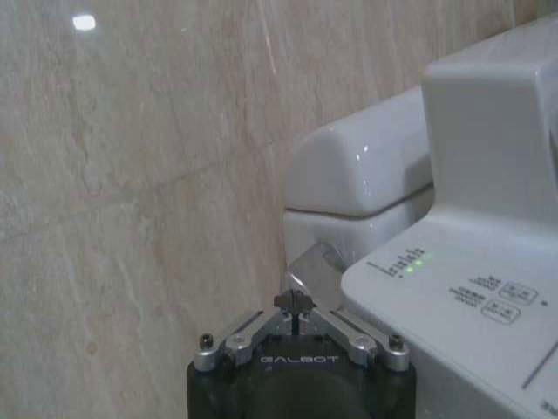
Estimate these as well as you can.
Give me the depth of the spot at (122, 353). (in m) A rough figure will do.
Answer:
0.28 m
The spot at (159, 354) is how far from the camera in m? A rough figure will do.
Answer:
0.30 m
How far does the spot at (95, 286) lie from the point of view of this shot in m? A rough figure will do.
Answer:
0.28 m
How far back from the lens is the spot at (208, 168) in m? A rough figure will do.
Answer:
0.33 m
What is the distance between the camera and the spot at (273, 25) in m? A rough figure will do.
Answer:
0.37 m
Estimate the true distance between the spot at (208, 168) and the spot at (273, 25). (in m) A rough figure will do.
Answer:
0.17 m
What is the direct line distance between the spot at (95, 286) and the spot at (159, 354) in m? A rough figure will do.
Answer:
0.08 m
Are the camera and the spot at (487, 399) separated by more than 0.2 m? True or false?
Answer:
false
